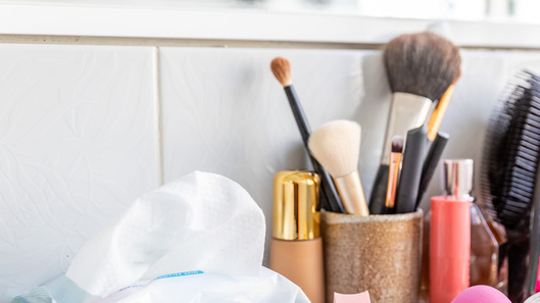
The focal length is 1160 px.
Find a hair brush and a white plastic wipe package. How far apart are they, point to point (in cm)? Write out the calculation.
Hair brush: at (528, 172), depth ≈ 79.9 cm
White plastic wipe package: at (175, 283), depth ≈ 67.0 cm
Gap in the image plane ≈ 23.4 cm
Depth gap = 79.9 − 67.0 = 12.9 cm
Distance = √(gap in the image plane² + depth gap²) = √(23.4² + 12.9²) = 26.7 cm
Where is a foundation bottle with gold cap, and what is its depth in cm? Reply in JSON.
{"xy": [298, 233], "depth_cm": 73.2}
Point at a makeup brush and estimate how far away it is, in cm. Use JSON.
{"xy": [412, 91], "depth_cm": 78.2}
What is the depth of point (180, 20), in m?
0.740
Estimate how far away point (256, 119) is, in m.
0.773
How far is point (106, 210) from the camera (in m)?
0.736
